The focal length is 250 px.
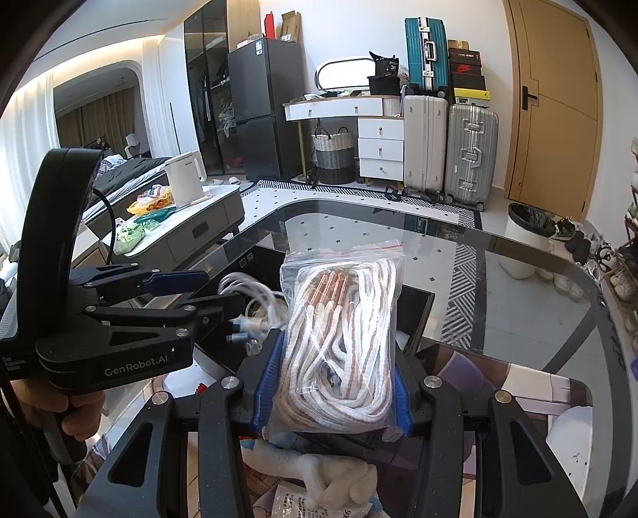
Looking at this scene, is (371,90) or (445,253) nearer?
(445,253)

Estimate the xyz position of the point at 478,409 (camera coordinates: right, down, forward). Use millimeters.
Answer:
(50, 46, 63)

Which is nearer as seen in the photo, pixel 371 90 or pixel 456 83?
pixel 456 83

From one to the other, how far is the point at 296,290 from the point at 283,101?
2241 mm

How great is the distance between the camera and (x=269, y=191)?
1.946 metres

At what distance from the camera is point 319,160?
6.202ft

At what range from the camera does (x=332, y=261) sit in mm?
138

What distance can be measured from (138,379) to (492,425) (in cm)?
14.5

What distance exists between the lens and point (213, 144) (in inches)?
89.16

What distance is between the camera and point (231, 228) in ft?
3.299

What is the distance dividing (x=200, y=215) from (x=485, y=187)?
1688mm

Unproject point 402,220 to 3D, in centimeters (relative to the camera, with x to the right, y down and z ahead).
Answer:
(13.5, -10.3, 44.1)

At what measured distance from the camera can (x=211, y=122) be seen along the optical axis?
2.089 m

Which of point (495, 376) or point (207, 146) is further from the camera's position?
point (207, 146)

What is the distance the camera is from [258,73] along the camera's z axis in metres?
1.479

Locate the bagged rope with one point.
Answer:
(343,339)

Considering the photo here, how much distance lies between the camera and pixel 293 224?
45.8cm

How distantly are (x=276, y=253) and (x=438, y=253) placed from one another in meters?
0.264
